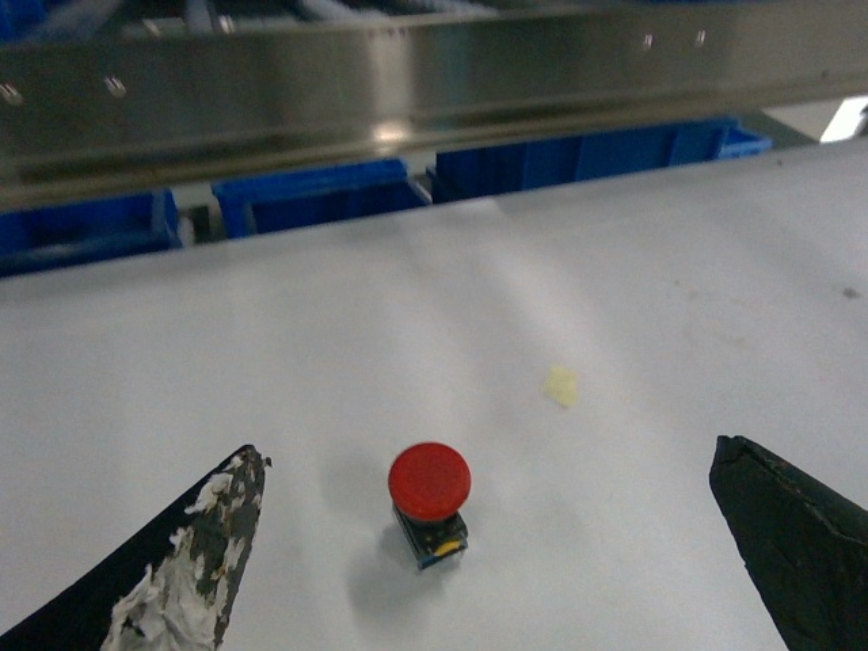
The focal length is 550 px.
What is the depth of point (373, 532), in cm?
30.2
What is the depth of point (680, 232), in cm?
52.8
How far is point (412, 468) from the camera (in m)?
0.251
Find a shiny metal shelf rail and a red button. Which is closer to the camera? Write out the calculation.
Shiny metal shelf rail: at (103, 115), depth ≈ 34.7 cm
Red button: at (429, 475), depth ≈ 24.9 cm
Depths: 24.9 < 34.7
Closer: red button
